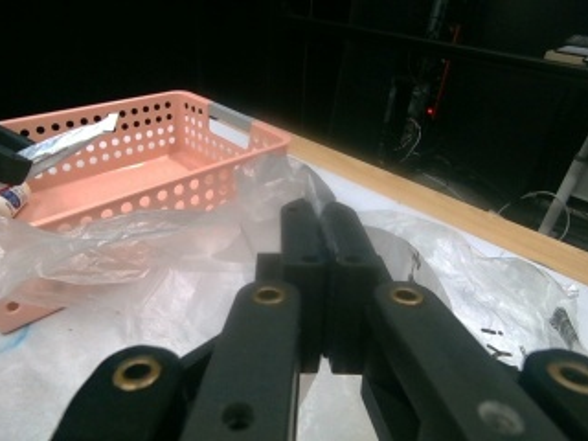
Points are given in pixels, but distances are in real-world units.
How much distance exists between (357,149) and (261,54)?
533 millimetres

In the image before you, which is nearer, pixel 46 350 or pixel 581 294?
pixel 46 350

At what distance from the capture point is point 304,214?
10.8 cm

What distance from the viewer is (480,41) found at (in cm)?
179.4

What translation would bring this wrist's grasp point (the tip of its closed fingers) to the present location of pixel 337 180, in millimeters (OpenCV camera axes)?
(49, -58, 394)

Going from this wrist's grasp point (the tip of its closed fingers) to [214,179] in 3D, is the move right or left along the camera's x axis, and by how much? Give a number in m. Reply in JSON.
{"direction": "left", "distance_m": 0.074}

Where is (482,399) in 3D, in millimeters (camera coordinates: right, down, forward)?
(24, 23, 51)

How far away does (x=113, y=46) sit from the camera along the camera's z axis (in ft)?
3.78

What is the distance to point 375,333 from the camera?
0.07 m

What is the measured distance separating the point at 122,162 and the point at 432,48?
88.1 centimetres

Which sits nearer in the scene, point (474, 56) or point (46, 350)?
point (46, 350)

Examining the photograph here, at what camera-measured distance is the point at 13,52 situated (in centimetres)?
95.4

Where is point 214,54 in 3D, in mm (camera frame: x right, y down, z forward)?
(-294, -610, 1452)

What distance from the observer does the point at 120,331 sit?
28.0 cm

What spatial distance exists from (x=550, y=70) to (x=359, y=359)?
1055 mm

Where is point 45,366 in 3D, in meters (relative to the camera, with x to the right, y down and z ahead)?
(-0.162, 0.095, 0.252)

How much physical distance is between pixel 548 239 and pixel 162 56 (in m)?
1.25

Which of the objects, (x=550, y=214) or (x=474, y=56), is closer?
(x=474, y=56)

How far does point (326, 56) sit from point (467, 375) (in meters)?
1.44

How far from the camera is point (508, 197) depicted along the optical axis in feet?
5.60

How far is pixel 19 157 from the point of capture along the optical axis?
0.900ft

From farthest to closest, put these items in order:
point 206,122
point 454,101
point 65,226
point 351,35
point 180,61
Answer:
point 454,101
point 180,61
point 351,35
point 206,122
point 65,226

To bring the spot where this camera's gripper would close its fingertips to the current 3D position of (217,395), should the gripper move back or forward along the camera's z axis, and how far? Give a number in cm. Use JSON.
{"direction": "back", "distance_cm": 6.1}

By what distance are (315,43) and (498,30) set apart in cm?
90.0

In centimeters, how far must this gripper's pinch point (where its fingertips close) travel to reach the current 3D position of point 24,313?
25.7

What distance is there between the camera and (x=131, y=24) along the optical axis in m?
1.17

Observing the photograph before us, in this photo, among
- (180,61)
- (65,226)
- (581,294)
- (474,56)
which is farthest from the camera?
(180,61)
